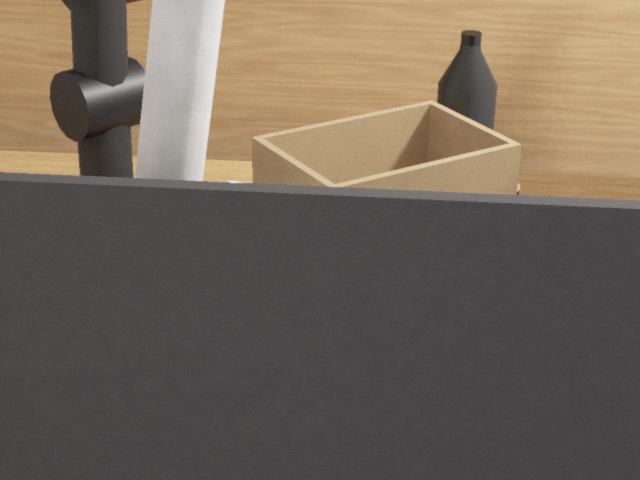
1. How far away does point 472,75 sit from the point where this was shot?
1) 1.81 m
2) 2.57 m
1
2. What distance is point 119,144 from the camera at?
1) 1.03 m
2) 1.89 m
2
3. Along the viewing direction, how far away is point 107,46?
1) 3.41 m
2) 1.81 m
2
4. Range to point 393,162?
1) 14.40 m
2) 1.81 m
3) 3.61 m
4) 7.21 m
2
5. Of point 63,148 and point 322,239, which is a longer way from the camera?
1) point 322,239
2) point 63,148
2
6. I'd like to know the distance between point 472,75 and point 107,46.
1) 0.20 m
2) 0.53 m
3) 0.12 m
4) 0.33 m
2
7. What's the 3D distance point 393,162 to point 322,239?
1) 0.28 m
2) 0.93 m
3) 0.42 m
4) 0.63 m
4
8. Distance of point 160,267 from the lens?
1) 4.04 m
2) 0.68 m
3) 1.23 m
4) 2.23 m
3
